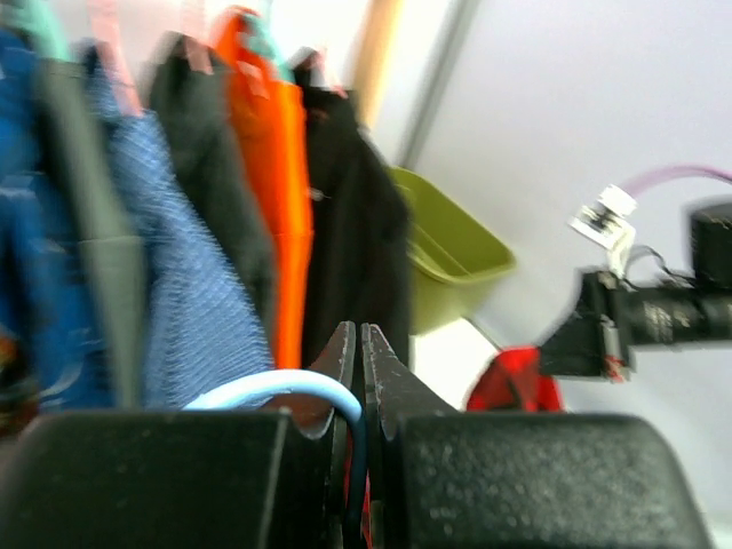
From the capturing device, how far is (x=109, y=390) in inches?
12.36

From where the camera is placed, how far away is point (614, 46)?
2.289ft

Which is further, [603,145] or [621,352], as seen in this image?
[603,145]

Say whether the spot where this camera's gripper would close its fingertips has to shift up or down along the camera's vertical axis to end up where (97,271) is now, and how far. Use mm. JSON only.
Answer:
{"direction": "up", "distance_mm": 24}

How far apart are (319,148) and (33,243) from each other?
0.252 meters

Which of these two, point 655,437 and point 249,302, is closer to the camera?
point 655,437

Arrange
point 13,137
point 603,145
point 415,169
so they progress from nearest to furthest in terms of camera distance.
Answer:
1. point 13,137
2. point 603,145
3. point 415,169

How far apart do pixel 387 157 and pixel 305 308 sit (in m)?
0.661

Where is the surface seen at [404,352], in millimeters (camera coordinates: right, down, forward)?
(38, 76, 460)

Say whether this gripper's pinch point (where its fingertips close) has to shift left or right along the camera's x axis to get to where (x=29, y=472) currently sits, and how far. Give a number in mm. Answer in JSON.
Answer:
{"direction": "left", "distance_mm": 22}

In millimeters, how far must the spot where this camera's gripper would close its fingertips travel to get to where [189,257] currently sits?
184

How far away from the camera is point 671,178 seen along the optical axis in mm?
684

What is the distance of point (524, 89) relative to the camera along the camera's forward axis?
2.715 feet

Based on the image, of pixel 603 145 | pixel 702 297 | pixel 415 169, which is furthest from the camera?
pixel 415 169

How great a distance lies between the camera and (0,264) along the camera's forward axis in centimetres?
28.4

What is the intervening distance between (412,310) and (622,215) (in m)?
0.210

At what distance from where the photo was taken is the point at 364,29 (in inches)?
19.58

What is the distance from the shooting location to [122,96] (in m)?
0.320

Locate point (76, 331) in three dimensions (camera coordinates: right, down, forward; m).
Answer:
(-0.189, 0.034, 0.286)

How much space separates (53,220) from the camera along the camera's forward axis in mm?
286

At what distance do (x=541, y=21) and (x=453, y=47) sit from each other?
0.631 feet

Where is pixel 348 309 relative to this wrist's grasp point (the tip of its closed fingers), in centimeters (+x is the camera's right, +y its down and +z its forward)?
(-1.8, 1.3, 31.9)

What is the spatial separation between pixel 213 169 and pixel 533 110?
68.1 cm

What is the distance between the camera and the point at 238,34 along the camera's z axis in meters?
0.464

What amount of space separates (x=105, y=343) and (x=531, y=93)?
80.5cm

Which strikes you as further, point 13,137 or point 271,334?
point 271,334

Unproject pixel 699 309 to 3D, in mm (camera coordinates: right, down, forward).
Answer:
(276, 25, 366)
